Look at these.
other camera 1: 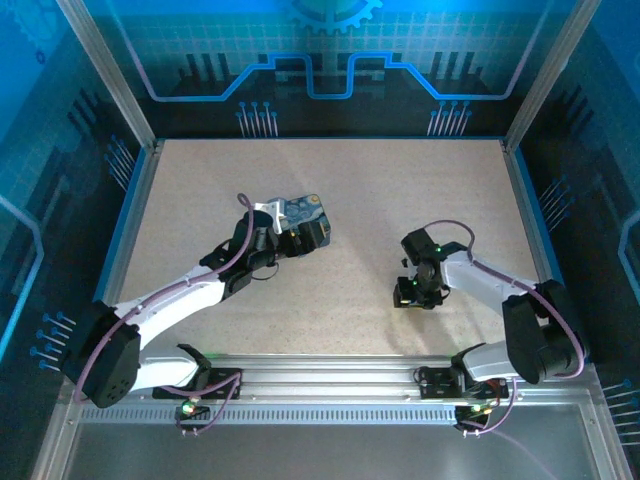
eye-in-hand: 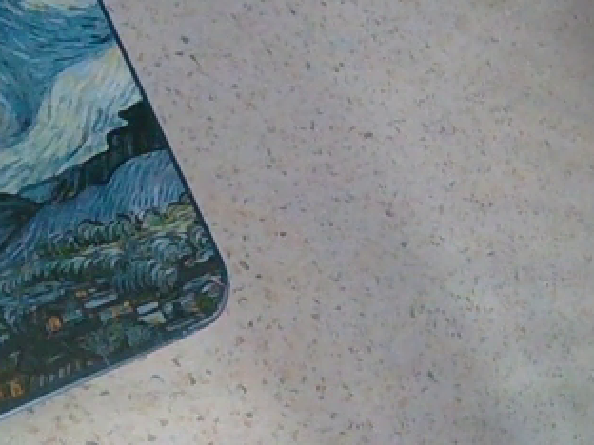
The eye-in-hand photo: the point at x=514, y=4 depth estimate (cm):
57
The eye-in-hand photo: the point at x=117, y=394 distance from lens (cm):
25
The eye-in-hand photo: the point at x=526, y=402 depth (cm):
39
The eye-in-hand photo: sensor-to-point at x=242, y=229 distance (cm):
32
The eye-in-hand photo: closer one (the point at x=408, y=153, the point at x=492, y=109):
point at x=408, y=153
